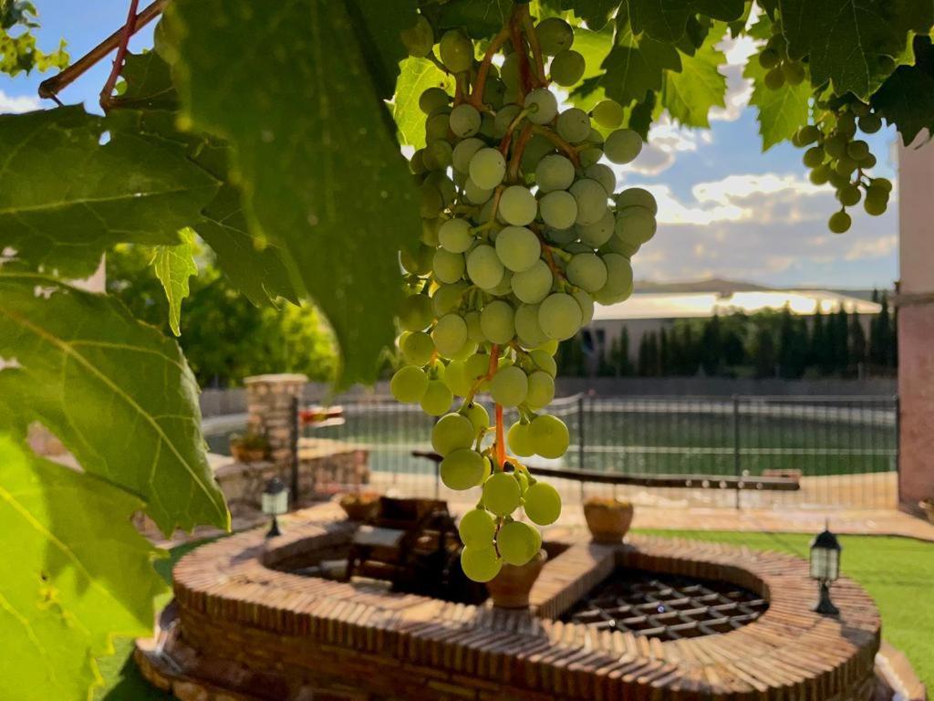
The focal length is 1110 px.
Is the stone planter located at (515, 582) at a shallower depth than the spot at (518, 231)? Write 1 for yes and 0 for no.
0
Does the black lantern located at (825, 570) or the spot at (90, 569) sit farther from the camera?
black lantern located at (825, 570)
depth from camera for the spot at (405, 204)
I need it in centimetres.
249.0
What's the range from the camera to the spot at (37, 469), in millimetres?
2542
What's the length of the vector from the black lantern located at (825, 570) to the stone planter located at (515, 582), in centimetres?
121.8
